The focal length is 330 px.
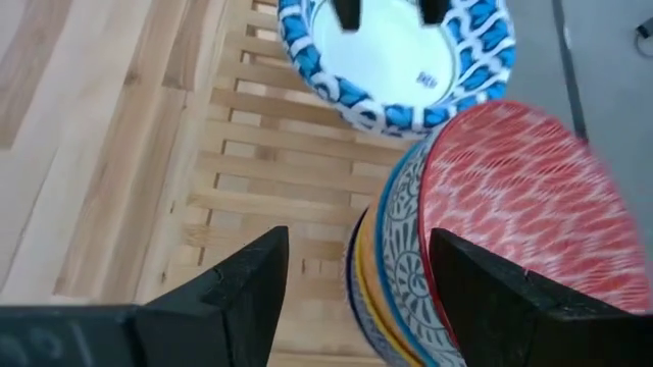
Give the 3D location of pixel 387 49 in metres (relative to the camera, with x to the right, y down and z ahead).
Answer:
(0.049, -0.118, 0.287)

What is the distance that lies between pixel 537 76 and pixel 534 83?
4.6cm

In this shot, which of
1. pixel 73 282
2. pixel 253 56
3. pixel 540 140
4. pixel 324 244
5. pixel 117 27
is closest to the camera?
pixel 540 140

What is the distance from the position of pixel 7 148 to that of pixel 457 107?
0.47 m

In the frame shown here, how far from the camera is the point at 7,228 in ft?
1.15

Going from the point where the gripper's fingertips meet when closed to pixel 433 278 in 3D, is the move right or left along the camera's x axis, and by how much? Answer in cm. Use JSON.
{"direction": "right", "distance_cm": 2.1}

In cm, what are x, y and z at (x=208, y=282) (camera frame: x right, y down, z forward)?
(-2.5, 2.0, 6.7)

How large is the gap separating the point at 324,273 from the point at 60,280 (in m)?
0.30

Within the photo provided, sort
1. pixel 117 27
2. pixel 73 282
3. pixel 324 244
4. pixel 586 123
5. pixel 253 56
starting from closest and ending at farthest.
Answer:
1. pixel 324 244
2. pixel 253 56
3. pixel 73 282
4. pixel 117 27
5. pixel 586 123

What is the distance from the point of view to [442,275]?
0.10 metres

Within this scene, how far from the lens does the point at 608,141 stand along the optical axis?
1653 mm

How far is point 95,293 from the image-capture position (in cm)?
34.9

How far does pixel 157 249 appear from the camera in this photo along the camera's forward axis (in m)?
0.38

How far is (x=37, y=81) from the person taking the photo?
400 millimetres

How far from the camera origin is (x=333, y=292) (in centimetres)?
23.5

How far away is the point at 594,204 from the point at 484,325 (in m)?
0.13

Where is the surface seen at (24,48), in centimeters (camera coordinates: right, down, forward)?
(-38.0, -17.0, 40.9)

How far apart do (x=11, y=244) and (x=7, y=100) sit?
0.17 meters

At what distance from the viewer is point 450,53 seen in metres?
0.29

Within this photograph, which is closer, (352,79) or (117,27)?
(352,79)

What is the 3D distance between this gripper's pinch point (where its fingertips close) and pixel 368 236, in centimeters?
4.1

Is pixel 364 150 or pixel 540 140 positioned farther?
pixel 364 150

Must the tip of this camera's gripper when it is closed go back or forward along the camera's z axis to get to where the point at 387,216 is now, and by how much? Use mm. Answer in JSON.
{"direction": "forward", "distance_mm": 22}

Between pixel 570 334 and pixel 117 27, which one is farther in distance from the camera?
pixel 117 27

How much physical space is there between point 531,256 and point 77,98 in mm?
498

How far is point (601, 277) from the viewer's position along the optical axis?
15.3 centimetres

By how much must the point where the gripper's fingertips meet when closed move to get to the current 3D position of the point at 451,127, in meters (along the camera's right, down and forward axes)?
(0.039, -0.042, 0.029)
